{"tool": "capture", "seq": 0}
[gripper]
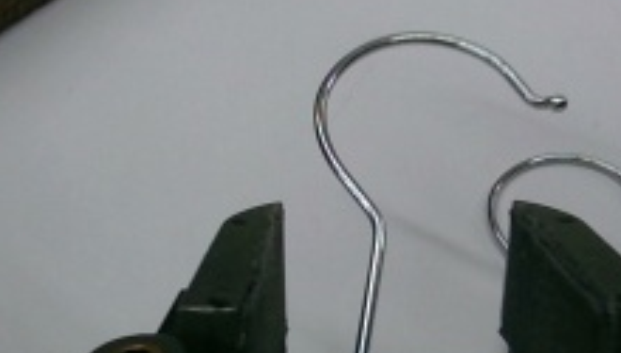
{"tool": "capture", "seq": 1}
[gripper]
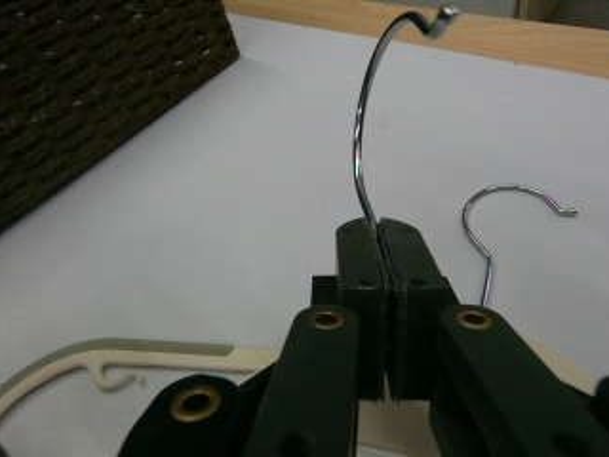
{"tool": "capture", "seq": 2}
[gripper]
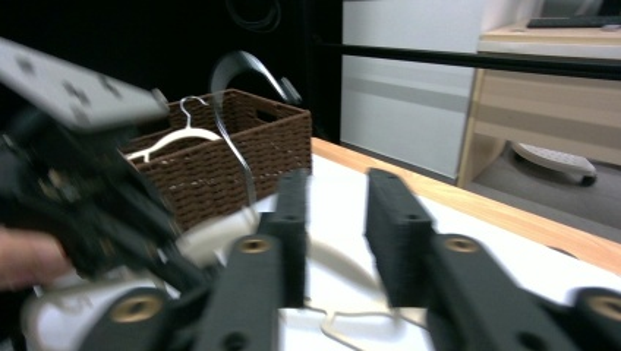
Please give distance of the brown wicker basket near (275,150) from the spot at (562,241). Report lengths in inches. Roughly 16.7 in in a straight line.
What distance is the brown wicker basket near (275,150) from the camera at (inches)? It's roughly 20.1 in from the lens.
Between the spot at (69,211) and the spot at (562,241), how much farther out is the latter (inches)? Close to 9.9 in.
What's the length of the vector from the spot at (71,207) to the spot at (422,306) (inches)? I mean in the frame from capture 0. Around 5.2 in.
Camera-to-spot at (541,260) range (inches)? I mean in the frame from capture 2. I'd say 14.6 in.
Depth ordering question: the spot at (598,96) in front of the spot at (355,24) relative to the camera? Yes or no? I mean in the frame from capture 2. yes
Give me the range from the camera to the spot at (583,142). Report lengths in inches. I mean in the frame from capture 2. Close to 46.6 in.
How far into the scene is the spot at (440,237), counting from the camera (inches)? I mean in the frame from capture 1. Close to 8.0 in.
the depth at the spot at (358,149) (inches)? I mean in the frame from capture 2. Approximately 75.6 in.
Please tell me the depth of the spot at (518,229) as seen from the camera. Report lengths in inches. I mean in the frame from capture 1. About 7.6 in from the camera.
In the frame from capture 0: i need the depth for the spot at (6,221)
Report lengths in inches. The depth is 9.0 in.
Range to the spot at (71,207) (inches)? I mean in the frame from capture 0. About 8.9 in from the camera.
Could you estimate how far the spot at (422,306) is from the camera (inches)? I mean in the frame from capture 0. Around 6.7 in.
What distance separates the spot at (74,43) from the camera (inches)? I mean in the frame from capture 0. It's roughly 11.8 in from the lens.
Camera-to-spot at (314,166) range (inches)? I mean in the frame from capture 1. I'd estimate 10.3 in.
